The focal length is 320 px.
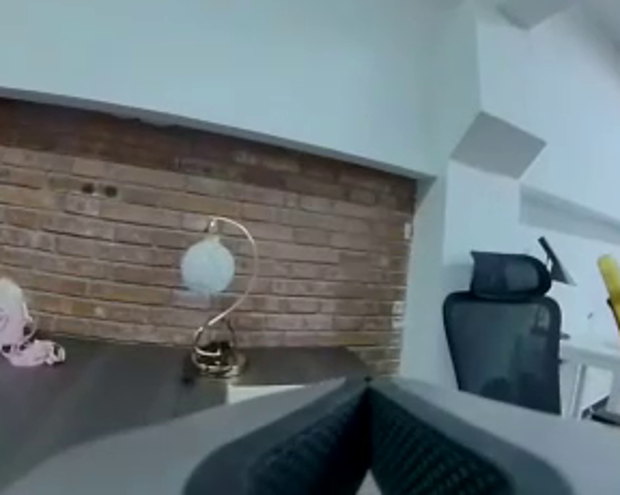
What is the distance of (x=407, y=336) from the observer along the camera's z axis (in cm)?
120.2

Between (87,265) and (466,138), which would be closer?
(87,265)

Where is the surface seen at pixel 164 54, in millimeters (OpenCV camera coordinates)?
(-437, -539, 830)

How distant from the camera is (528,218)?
1.46 m

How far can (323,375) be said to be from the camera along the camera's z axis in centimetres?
86.9

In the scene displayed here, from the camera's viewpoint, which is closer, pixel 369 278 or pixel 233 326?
pixel 233 326

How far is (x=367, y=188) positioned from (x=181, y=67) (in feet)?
2.41

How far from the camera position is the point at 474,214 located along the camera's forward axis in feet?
3.59

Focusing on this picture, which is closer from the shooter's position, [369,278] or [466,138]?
[466,138]

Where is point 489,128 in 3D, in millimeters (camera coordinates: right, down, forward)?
(615, -415, 966)

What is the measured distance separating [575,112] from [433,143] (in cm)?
120.2

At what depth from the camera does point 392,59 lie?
3.462 feet

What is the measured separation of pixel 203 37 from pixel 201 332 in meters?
0.88

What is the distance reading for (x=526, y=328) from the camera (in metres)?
0.95

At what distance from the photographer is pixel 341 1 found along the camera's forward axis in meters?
0.99

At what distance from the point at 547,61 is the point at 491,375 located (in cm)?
172.8

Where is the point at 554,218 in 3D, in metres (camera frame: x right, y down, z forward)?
(1.396, -0.149, 1.539)

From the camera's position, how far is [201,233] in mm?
1013

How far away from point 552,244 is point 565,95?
891mm

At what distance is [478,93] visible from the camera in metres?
0.92

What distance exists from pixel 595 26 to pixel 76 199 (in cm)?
342.1
